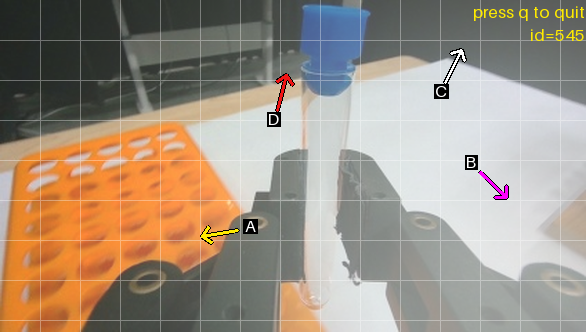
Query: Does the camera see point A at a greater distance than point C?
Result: no
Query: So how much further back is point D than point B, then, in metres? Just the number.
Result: 1.835
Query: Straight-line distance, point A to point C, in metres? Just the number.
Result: 1.158
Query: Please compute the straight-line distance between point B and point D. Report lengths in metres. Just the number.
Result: 1.972
